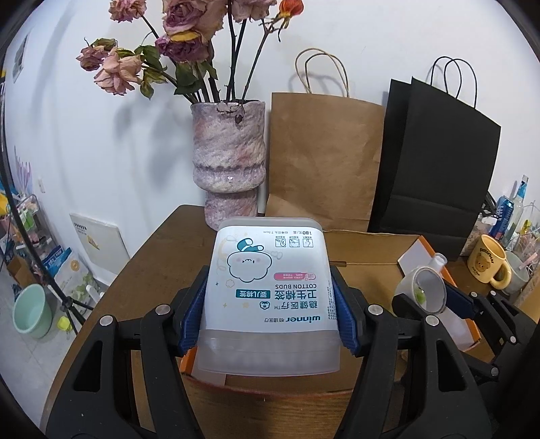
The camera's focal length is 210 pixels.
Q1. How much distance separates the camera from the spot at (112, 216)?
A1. 59.4 cm

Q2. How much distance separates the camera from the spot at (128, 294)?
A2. 24.3 cm

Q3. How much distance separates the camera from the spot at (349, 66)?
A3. 29.2 cm

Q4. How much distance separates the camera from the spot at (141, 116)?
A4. 39.9 cm

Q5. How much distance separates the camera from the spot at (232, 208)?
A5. 36.1 cm

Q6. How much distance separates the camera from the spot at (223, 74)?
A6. 33.2 cm

